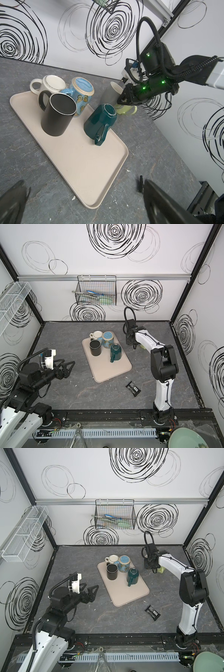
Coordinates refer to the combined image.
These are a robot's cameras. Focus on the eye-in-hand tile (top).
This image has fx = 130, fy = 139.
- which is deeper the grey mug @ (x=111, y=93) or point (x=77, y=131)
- I think the grey mug @ (x=111, y=93).
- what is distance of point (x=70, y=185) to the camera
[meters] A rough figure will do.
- Maybe 0.29 m.
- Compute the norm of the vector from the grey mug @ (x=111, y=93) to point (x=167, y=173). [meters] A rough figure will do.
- Roughly 0.39 m.
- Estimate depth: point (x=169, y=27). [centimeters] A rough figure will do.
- The camera is 83 cm from point (x=169, y=27).
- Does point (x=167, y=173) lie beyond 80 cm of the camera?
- No.
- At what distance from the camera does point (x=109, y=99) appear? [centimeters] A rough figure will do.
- Maybe 55 cm.
